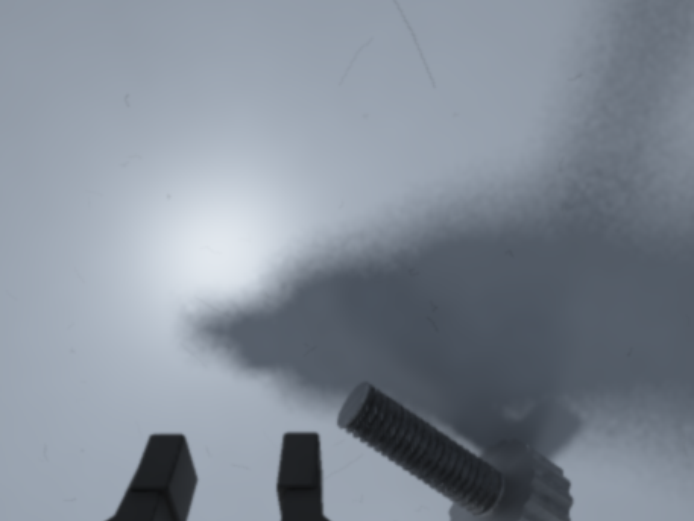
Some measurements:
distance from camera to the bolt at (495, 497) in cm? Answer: 15.8
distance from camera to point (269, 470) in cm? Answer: 19.2
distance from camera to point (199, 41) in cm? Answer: 14.9
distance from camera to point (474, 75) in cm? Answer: 14.6
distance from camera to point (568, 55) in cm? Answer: 14.3
